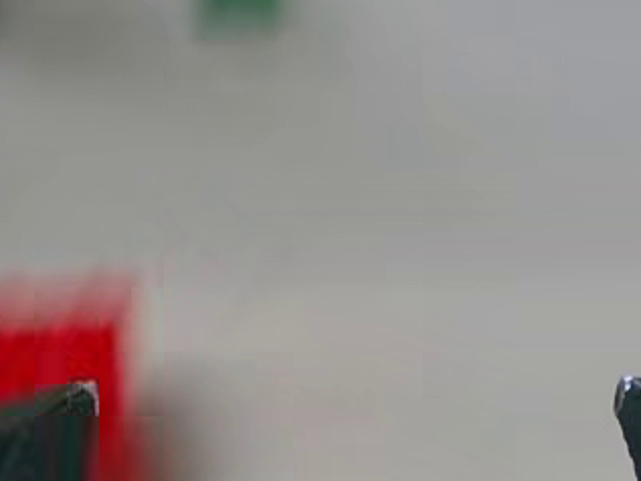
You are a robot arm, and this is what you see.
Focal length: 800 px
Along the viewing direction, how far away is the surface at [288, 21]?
about 28.1 centimetres

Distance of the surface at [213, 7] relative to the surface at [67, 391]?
about 21.5 centimetres

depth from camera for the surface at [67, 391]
about 9.2 centimetres

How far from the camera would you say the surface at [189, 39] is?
about 26.9 centimetres

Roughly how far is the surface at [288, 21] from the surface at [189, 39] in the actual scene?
about 3.5 centimetres

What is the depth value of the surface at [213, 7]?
about 28.3 centimetres

